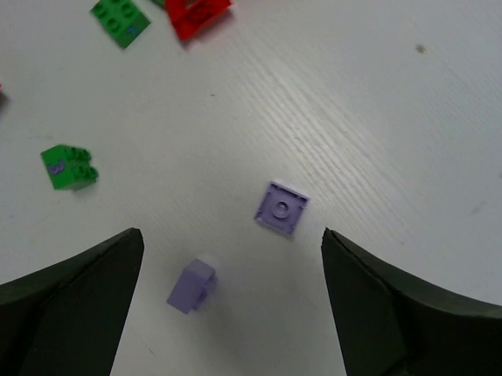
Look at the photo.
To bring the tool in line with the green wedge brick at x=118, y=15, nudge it left.
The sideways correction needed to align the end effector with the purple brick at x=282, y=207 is 3.3 centimetres right.
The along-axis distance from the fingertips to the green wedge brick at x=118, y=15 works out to 19.7 centimetres.
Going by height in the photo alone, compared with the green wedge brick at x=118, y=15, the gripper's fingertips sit lower.
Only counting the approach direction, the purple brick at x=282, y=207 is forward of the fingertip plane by 7.6 centimetres.
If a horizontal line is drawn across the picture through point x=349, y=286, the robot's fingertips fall above it.
